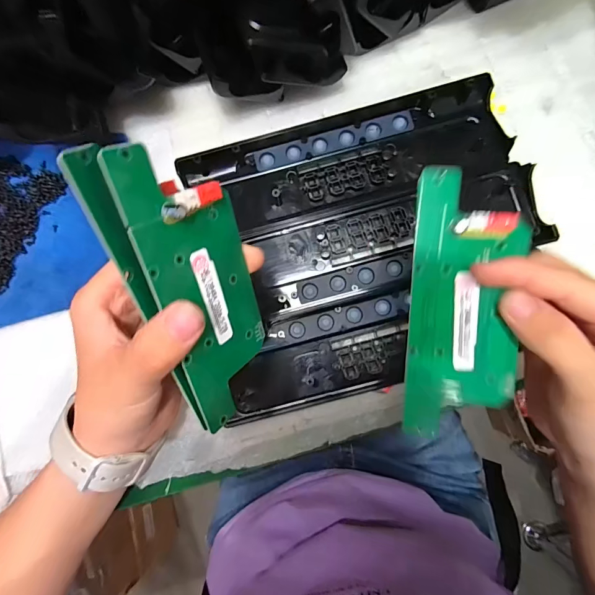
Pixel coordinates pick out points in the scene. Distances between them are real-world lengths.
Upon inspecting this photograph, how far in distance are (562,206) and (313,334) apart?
0.22 metres

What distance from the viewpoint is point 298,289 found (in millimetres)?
271

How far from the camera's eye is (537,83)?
286 millimetres

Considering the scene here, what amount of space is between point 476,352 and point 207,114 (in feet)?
0.90

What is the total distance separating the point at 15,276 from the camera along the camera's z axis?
28.8 centimetres

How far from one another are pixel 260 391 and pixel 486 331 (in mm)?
156

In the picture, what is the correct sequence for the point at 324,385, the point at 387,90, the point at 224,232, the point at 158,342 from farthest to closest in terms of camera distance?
the point at 387,90 → the point at 324,385 → the point at 224,232 → the point at 158,342

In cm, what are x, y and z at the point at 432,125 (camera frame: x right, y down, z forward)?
(10.7, -13.6, 28.5)

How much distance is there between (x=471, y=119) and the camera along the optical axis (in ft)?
0.92

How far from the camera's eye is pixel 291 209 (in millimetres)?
285

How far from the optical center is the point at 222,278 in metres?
0.18

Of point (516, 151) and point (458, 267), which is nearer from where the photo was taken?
point (458, 267)

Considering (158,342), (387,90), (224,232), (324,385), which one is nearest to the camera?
(158,342)

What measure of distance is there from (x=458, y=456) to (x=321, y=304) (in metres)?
0.30

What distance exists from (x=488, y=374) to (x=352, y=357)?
98 mm

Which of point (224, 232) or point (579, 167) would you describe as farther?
point (579, 167)

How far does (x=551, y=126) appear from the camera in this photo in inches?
11.16

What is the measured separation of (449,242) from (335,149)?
146mm

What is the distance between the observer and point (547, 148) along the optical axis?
28.1 cm

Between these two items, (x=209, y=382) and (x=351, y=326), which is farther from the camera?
(x=351, y=326)

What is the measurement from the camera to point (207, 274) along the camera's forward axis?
169 mm

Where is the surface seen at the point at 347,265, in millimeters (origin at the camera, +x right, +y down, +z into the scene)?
(38, -24, 272)

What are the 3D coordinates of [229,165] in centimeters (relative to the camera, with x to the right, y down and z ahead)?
(-5.5, -10.7, 29.0)
